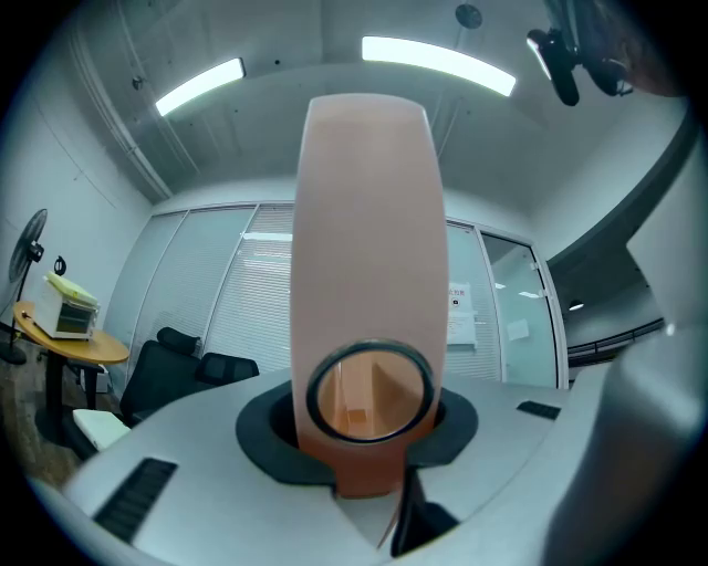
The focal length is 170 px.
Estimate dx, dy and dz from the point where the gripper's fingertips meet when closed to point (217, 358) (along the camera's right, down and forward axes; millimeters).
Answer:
(-767, 384, 619)

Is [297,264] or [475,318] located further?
[475,318]

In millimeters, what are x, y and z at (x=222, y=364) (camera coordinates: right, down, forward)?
(-733, 471, 739)

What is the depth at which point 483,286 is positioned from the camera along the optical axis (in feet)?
3.882

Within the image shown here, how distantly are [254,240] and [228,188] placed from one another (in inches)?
41.28

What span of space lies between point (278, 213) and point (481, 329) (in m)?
1.974

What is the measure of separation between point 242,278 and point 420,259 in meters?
1.402

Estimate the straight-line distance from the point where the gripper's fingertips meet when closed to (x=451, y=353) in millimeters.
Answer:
1166

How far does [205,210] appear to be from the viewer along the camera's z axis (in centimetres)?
147.1

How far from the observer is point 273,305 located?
1076 mm

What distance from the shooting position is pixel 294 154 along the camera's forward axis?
73.13 inches

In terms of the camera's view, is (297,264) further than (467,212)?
No

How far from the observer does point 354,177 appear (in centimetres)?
5.9

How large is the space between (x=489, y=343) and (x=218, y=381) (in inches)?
69.96

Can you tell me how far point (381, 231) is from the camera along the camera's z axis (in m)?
0.059

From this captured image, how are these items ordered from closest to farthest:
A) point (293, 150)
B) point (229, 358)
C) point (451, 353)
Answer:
point (229, 358) → point (451, 353) → point (293, 150)

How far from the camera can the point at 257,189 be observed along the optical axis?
155.8 cm

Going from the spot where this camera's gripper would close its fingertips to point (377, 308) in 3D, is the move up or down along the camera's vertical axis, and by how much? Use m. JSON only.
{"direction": "up", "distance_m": 0.043}

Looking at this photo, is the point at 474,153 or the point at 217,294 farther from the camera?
the point at 474,153

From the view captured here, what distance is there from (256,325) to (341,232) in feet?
3.940

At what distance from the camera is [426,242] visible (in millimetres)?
58

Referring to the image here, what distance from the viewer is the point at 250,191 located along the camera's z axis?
1.542m

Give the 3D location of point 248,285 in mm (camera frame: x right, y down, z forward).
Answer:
(-784, 38, 1128)

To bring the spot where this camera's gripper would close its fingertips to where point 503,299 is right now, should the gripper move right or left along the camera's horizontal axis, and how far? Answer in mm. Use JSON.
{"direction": "right", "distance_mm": 1388}

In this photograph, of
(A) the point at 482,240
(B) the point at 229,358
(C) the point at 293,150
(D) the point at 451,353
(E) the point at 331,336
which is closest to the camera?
(E) the point at 331,336

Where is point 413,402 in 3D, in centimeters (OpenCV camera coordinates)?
(2.6, 5.3, 6.0)

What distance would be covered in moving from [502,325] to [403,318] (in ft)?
5.242
